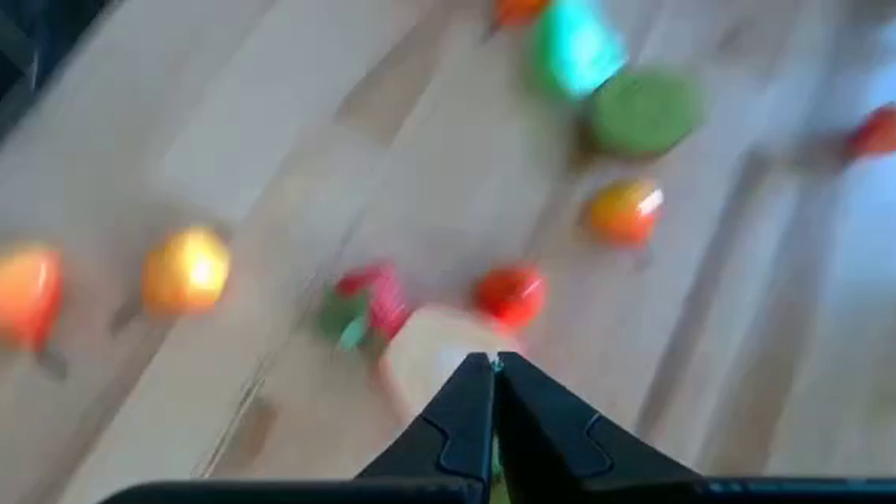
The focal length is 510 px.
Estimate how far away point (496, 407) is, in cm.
8.6
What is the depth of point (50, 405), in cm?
19.3
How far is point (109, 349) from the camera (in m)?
0.20
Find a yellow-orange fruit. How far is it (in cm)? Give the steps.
Location: (187, 269)
Endpoints: (185, 228), (185, 313)
Apparent size = 313 − 228 = 85 px
Real size ≈ 3.4 cm
Distance from the camera = focal length × real size ÷ apparent size = 510 × 3.4 ÷ 85 = 20.4 cm
